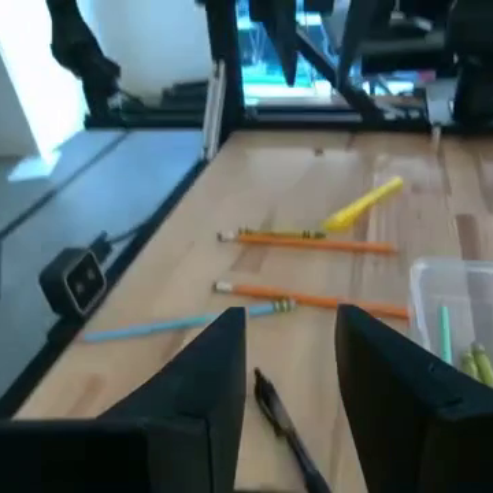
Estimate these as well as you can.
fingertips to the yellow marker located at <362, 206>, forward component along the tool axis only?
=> 380 mm.
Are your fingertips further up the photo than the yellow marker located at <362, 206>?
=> No.
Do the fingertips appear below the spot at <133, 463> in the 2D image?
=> No.
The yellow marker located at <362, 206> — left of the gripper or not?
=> No.
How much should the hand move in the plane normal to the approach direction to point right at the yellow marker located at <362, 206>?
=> Right: 115 mm; down: 73 mm.
